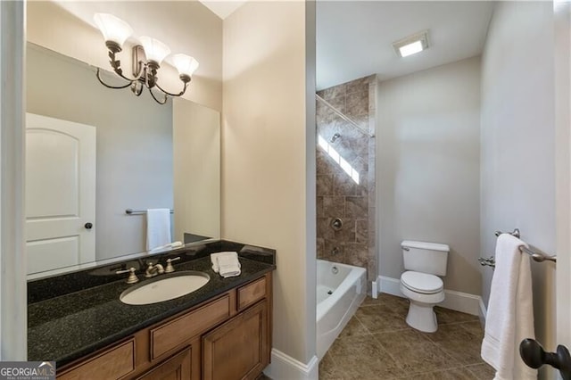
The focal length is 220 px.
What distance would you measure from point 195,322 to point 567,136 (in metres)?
1.43

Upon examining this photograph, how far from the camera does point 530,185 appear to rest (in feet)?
3.63

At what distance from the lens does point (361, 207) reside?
2811 millimetres

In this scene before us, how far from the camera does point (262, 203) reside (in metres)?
1.64

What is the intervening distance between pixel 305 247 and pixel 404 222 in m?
1.87

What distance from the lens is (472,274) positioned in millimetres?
2426

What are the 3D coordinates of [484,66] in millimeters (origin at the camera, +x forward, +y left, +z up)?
(2195, -1950, 1214)

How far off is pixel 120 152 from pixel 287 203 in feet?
3.57

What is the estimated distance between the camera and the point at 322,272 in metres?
3.00

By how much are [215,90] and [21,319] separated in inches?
72.3

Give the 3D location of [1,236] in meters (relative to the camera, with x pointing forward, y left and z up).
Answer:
(0.31, 0.40, -0.07)

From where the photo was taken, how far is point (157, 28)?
150 centimetres

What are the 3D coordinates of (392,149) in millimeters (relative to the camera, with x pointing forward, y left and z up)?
(2838, -1354, 516)

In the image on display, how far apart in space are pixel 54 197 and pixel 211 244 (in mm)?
962

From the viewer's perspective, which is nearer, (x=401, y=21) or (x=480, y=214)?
(x=401, y=21)

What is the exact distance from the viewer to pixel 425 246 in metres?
2.50

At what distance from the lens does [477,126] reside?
7.81 feet

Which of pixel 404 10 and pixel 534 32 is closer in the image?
pixel 534 32

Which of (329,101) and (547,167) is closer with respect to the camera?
(547,167)

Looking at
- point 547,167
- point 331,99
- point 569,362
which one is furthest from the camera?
point 331,99

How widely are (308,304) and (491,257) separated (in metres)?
1.65

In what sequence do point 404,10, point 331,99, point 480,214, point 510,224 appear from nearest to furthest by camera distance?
point 510,224 → point 404,10 → point 480,214 → point 331,99

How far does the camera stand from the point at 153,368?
3.09 ft
